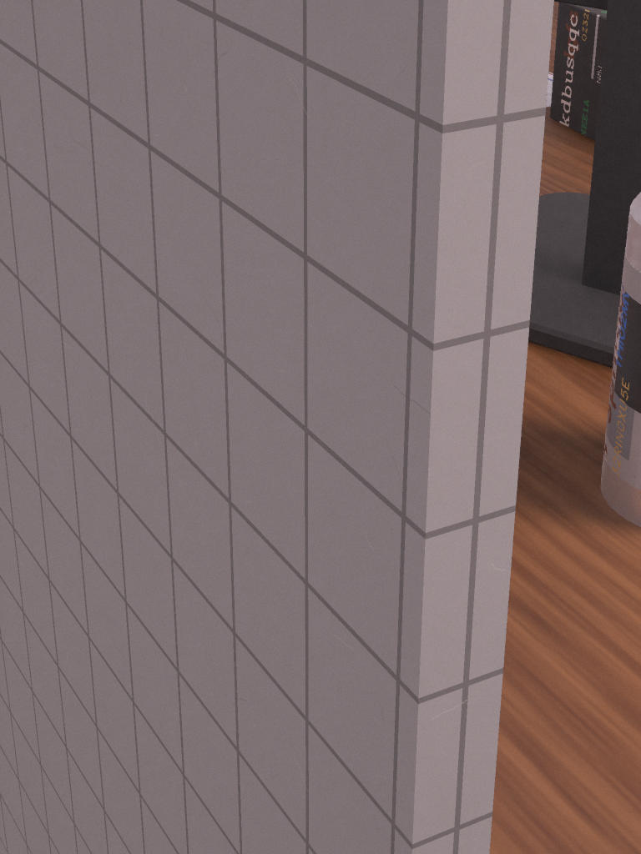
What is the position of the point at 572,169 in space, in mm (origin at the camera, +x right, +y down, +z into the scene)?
(151, -154, 902)

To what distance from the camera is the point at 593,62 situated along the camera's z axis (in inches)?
36.70

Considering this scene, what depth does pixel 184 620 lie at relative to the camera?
1.336ft

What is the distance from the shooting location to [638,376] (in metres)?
0.532

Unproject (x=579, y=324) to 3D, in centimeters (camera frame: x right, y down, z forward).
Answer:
(11.8, -4.7, 68.5)

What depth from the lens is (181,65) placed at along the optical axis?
0.322m

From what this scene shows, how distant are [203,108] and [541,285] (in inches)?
16.83

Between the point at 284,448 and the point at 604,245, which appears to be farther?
the point at 604,245

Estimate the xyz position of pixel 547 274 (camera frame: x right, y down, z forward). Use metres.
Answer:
(0.111, -0.074, 0.736)

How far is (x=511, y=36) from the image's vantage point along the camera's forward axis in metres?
0.236

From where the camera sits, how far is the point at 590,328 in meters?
0.682

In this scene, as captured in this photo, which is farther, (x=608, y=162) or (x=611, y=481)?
(x=608, y=162)

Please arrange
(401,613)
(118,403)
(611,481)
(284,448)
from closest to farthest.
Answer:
(401,613) → (284,448) → (118,403) → (611,481)

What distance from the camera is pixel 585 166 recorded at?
2.977 feet

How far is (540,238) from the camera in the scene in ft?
2.550

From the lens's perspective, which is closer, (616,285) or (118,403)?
(118,403)

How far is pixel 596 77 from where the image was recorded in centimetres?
93.3

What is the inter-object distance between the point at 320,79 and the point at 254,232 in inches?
1.89

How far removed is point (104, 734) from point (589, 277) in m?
0.341

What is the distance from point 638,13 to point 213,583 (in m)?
0.387

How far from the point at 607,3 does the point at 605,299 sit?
5.34 inches

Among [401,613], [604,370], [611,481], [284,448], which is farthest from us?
[604,370]
